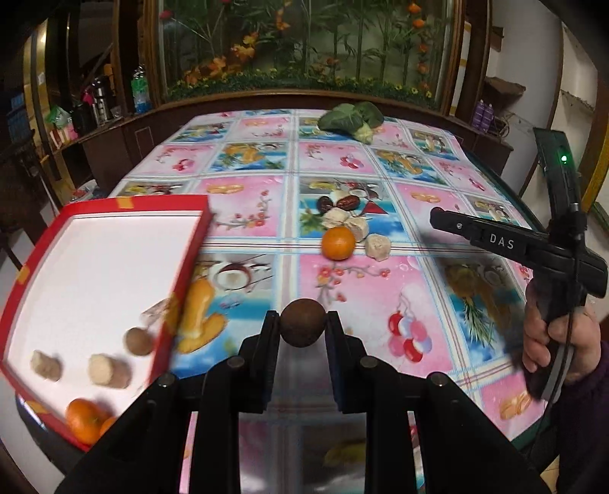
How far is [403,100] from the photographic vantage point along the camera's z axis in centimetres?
108.0

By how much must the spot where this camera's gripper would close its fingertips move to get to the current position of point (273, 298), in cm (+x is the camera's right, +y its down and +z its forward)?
(-2.3, -0.1, 5.7)

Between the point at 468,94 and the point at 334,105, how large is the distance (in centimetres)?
97.9

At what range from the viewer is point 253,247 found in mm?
227

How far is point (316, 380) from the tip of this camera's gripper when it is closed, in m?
0.05

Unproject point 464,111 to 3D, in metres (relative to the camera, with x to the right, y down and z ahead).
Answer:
(1.107, -0.991, 1.078)

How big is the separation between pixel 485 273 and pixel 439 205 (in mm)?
127

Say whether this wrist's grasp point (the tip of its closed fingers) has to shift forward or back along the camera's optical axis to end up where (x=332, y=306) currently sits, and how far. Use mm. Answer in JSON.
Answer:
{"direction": "forward", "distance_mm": 55}

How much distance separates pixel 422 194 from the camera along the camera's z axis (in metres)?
0.31

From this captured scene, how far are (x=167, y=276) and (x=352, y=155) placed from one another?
0.35m

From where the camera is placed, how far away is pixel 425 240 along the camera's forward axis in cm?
24.5

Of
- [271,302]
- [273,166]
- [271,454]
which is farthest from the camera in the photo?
[273,166]

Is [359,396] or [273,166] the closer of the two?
[359,396]

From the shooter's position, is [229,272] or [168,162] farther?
[168,162]

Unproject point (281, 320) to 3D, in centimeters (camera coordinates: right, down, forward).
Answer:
(-1.0, 3.2, 11.4)

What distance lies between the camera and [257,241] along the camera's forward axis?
23.2cm

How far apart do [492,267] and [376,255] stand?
0.548 feet

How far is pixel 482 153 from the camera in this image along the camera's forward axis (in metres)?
1.09

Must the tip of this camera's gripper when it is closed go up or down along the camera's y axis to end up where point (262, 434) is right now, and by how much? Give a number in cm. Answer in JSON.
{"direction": "down", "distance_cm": 7.7}

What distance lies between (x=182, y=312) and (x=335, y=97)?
51.26 inches

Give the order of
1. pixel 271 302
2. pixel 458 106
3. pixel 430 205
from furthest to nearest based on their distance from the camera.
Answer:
pixel 458 106 → pixel 430 205 → pixel 271 302

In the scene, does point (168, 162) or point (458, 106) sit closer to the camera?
point (168, 162)

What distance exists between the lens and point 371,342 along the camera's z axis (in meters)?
0.16

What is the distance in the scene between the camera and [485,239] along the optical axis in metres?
0.12

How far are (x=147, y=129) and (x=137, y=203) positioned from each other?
4.249 ft

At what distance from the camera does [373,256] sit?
217mm

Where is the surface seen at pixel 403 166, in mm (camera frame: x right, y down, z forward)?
(185, -167, 379)
